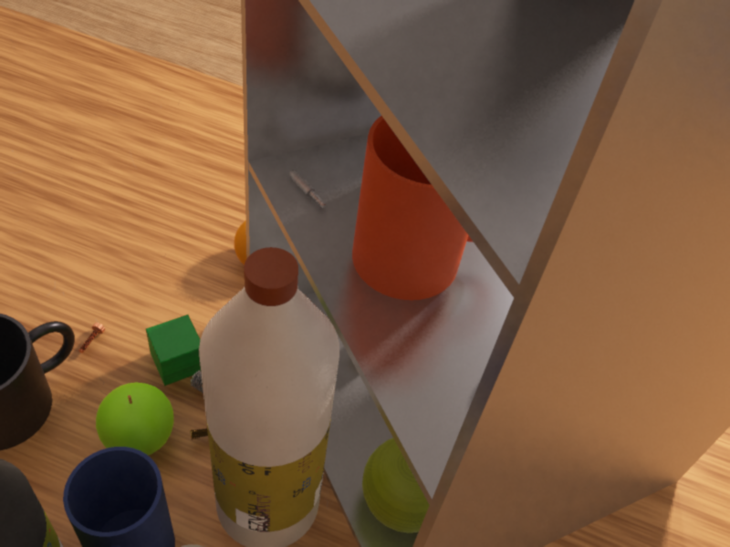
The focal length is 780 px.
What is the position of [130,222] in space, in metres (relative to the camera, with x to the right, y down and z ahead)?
(-0.258, -0.056, 0.852)

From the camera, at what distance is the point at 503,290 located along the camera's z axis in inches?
22.33

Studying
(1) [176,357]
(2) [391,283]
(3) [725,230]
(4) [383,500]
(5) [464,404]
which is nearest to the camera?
(3) [725,230]

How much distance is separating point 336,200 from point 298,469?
0.207 meters

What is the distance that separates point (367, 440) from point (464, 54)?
406mm

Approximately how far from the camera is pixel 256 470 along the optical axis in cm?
52.7

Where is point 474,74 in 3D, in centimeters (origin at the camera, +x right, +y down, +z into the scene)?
(5.5, -10.0, 38.9)

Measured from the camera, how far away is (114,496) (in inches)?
24.30

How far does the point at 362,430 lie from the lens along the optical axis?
71.0cm

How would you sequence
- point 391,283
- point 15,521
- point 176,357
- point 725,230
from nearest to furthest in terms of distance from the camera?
point 725,230 → point 15,521 → point 391,283 → point 176,357

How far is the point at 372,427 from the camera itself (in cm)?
71.3

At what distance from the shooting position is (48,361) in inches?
27.69

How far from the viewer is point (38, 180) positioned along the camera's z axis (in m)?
0.879

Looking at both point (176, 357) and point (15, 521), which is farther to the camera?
point (176, 357)

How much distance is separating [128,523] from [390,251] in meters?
0.328

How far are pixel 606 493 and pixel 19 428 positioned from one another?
49.0 cm

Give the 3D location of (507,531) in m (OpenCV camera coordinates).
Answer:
(0.104, 0.187, 0.565)

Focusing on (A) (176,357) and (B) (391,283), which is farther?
(A) (176,357)

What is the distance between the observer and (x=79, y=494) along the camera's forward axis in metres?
0.569

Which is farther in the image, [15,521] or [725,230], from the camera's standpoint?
[15,521]

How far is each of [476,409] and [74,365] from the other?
0.490m

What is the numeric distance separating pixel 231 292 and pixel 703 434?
462 millimetres

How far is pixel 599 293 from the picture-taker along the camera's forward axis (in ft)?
1.053
